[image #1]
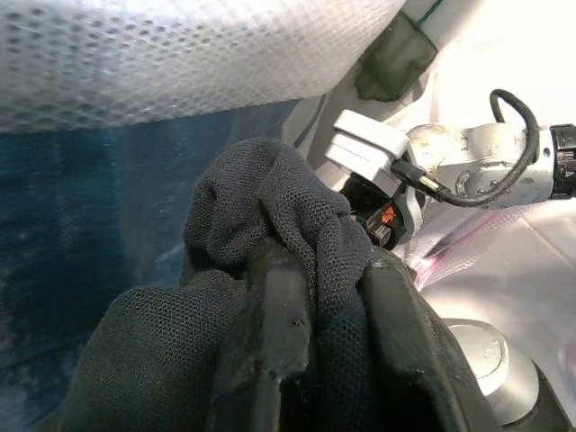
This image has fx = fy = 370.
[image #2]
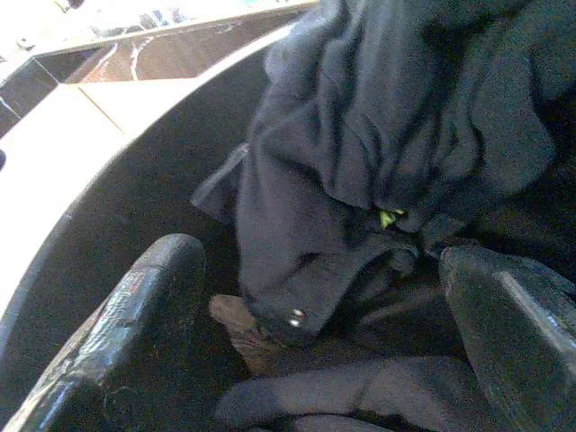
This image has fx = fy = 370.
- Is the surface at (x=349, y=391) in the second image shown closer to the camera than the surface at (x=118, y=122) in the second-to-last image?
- Yes
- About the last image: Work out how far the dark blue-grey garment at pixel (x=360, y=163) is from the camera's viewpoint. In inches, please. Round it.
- 6 in
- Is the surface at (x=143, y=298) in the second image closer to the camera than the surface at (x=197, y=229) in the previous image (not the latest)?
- Yes
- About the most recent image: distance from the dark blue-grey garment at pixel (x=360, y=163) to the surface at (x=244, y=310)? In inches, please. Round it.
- 5 in
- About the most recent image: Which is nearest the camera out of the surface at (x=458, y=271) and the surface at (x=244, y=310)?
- The surface at (x=458, y=271)
